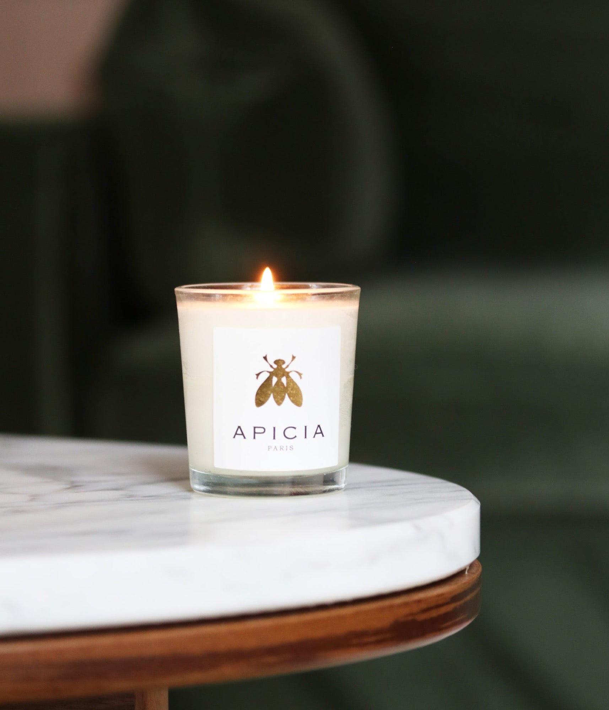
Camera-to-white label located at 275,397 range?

Approximately 62.3 cm

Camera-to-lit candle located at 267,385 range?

Approximately 62.1 cm

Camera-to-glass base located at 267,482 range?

Approximately 63.0 cm

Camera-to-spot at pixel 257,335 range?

Approximately 62.4 cm

